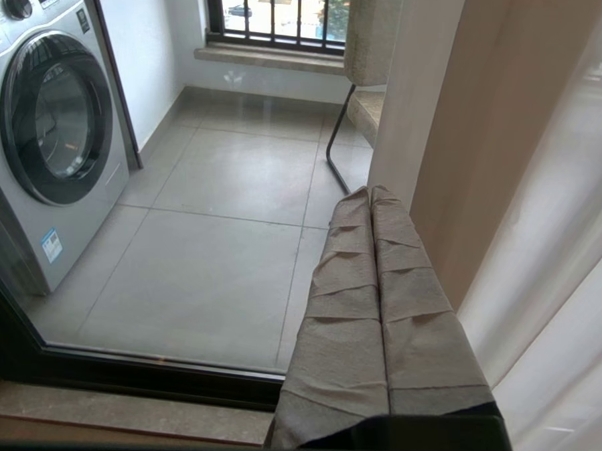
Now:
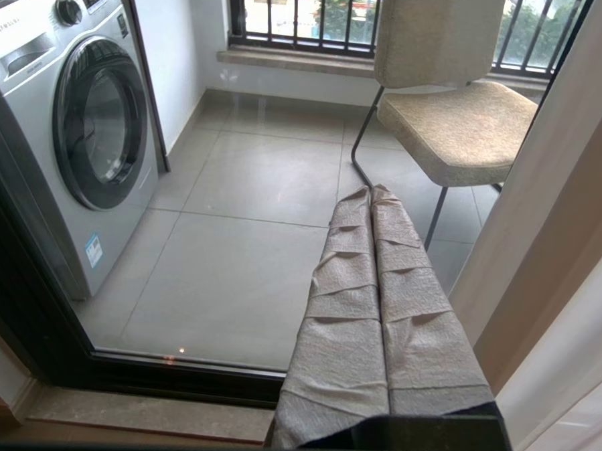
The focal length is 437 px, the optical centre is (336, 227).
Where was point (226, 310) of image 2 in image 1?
[186, 307]
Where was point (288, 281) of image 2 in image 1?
[252, 279]
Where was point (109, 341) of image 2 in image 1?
[64, 336]
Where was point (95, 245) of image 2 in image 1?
[53, 241]
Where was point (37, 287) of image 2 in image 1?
out of view
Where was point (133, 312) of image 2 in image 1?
[93, 308]
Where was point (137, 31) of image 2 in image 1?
[103, 27]
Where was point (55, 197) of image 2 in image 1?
[5, 192]
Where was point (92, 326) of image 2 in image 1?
[48, 321]
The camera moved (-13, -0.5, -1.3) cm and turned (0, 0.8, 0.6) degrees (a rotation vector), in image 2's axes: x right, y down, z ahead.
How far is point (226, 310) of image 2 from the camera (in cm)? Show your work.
Same point in image 1: (186, 307)
Lens distortion: small
Without the rotation = (186, 307) rotated by (0, -0.8, -0.6) degrees = (180, 309)
Parallax in x = 180 - 226 = -46 px
Pixels from centre = 180 - 336 = -156 px
Depth = (focal length * move right - pixels from centre * move ahead) / parallax = (437 * (-13) - (-156) * (-1.3)) / (-46) = (-5681 - 202.8) / (-46) = -5883.8 / (-46) = 127.9 cm
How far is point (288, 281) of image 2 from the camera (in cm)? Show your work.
Same point in image 1: (252, 279)
Lens distortion: small
Without the rotation = (252, 279) rotated by (0, -0.8, -0.6) degrees = (246, 280)
Parallax in x = 246 - 288 = -42 px
Pixels from centre = 246 - 336 = -90 px
Depth = (focal length * move right - pixels from centre * move ahead) / parallax = (437 * (-13) - (-90) * (-1.3)) / (-42) = (-5681 - 117) / (-42) = -5798 / (-42) = 138.0 cm
